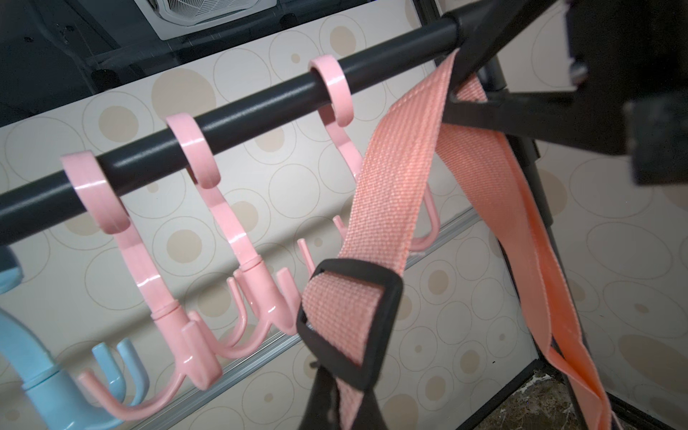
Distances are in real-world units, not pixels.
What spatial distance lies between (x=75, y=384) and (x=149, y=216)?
1.269 ft

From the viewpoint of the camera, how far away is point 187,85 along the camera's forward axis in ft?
1.43

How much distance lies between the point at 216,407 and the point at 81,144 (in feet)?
1.65

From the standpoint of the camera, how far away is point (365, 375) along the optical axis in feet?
0.20

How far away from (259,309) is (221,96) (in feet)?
1.48

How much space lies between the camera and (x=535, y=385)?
593 millimetres

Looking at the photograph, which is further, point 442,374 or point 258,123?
point 442,374

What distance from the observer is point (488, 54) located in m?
0.10

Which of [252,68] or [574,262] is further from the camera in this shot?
[574,262]

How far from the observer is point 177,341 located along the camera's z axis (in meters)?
0.11

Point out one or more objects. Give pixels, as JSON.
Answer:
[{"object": "buckle", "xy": [350, 320]}, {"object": "strap", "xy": [394, 178]}]

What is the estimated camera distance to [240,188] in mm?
463

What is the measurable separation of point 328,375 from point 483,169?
0.386 feet

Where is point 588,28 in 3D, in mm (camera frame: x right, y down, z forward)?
(66, -46, 64)

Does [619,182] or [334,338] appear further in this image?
[619,182]

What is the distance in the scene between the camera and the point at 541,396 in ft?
1.86

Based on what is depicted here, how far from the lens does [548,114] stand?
8.1cm

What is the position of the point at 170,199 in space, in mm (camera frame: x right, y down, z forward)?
(-309, -26, 433)
